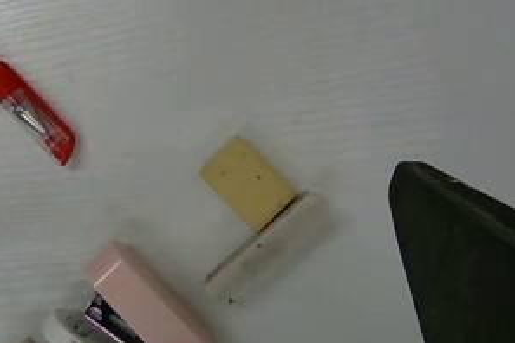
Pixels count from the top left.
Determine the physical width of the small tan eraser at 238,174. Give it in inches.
0.8in
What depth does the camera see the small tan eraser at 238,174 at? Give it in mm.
260mm
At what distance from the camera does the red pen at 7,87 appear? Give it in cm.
27.3cm
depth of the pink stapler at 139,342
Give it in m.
0.247m
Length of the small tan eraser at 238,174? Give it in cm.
3.3cm
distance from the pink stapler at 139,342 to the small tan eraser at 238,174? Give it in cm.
7.1cm
